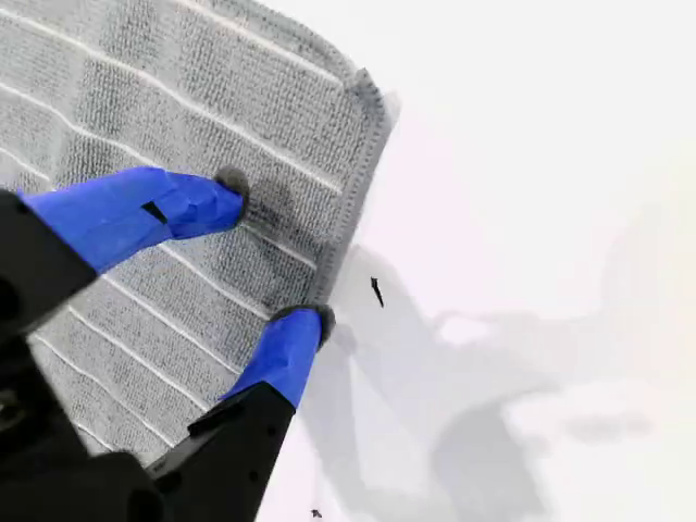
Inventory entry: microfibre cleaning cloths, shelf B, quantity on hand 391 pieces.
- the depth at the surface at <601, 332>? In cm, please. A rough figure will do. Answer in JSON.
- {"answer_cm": 13}
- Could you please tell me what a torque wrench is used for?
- A torque wrench is used to tighten a bolt or nut to a specific torque.
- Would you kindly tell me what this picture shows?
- The picture shows a black gripper with two blue-covered, dark-tipped fingers at the edge of a grey cloth with pale stripes, with a couple of tiny dark bits on the white surface nearby.
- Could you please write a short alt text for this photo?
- A gripper with blue-wrapped fingers rests on a striped grey cloth on a white surface.
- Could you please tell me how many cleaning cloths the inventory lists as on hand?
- The inventory lists 391 pieces on hand.
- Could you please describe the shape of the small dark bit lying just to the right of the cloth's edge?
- It is a thin, elongated sliver.
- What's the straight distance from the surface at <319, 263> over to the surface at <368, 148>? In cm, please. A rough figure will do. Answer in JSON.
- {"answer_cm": 4}
